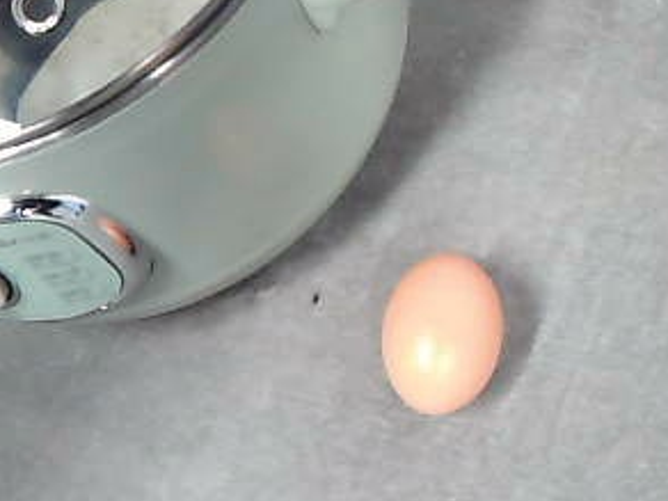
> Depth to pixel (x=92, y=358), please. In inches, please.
Roughly 16.7 inches
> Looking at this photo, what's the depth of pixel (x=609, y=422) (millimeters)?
Roughly 358 millimeters
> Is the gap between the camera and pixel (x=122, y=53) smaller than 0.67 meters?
Yes
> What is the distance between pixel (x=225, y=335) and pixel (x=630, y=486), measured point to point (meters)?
Roughly 0.166 meters
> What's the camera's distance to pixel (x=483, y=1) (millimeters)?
Roughly 450 millimeters
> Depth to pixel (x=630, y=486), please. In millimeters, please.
Roughly 346 millimeters
